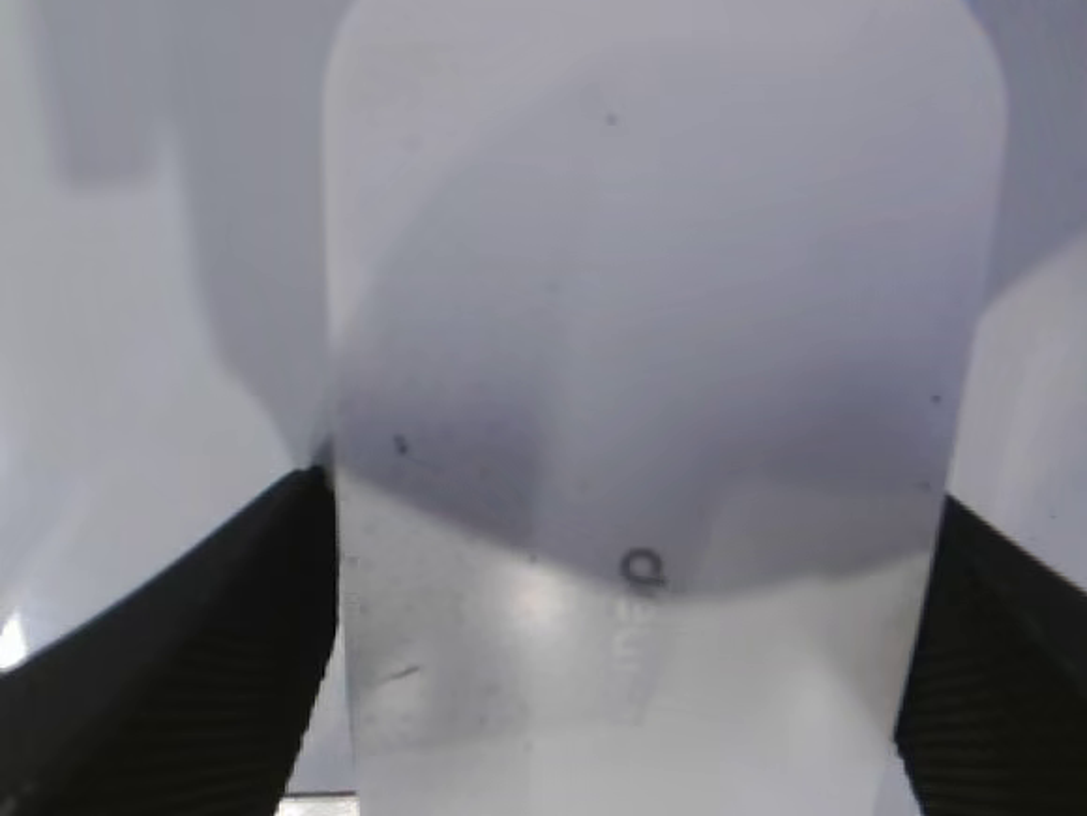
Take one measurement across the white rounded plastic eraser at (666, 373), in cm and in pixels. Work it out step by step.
Real span ≈ 6.2 cm
Edge pixels: (334, 373), (962, 373)
Span in the image = 962 − 334 = 628 px
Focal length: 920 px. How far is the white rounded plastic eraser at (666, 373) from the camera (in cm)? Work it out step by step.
Depth = focal length × real span / span in the image = 920 × 6.2 / 628 = 9.1 cm
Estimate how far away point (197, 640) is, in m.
0.081
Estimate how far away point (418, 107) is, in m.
0.085
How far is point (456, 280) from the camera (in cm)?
8.8
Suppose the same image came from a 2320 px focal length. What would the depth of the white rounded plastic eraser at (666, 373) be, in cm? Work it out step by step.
Depth = focal length × real span / span in the image = 2320 × 6.2 / 628 = 22.9 cm
